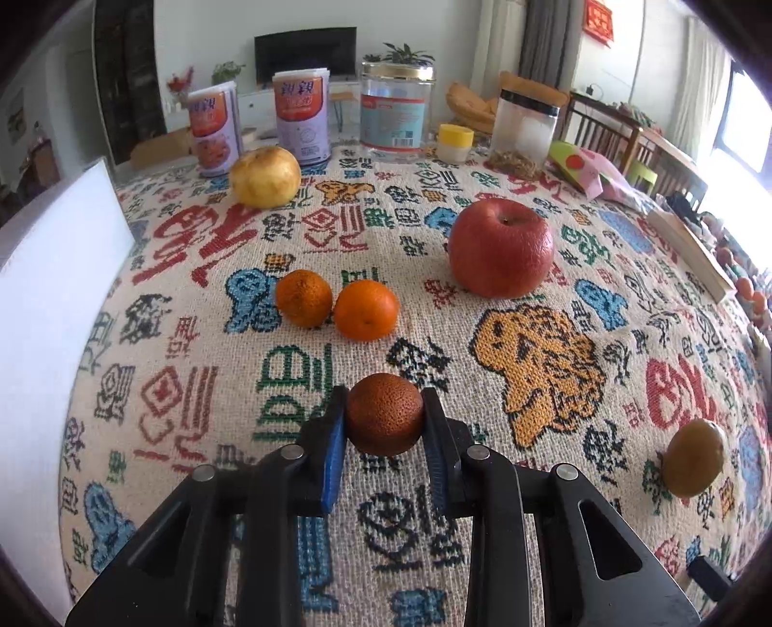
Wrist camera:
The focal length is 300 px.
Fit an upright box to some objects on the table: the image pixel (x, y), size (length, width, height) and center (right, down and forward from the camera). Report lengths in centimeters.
- small orange: [365, 310], [3.2, 1.9, 2.9], [-1.0, 0.3, 14.9] cm
- small orange: [303, 297], [2.9, 1.8, 2.9], [-4.3, -0.5, 15.3] cm

